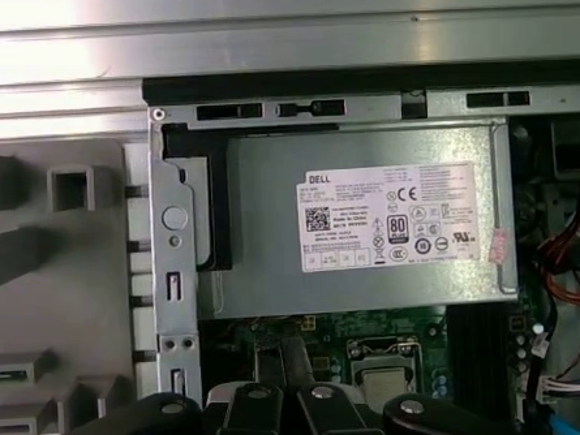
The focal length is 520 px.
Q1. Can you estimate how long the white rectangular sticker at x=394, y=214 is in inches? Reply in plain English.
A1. I'd guess 3.0 inches.

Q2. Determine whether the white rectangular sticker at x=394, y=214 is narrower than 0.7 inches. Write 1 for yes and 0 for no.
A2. 0

